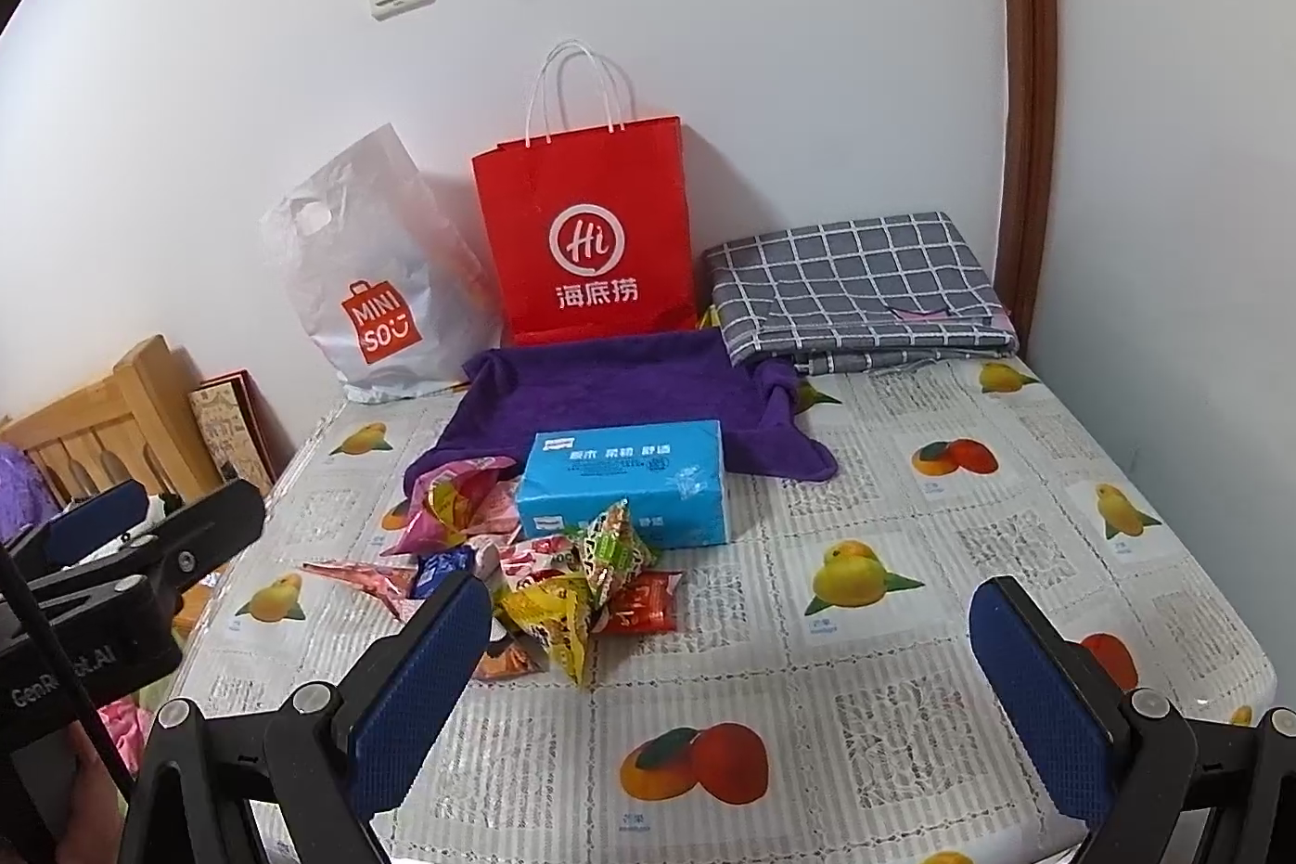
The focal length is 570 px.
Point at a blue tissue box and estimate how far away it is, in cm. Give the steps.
Pixel: (665, 471)
Edge pixels: (515, 497), (723, 481)
Apparent size = √((723 − 515)² + (497 − 481)²) = 209 px
Actual size ≈ 15.5 cm
Depth = focal length × actual size / apparent size = 570 × 15.5 / 209 = 42.3 cm
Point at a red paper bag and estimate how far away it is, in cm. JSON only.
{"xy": [583, 212], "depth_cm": 58.0}
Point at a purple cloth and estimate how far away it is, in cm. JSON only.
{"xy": [671, 375], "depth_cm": 63.3}
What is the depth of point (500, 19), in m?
0.529
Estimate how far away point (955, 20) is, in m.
0.580
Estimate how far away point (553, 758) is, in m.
0.282
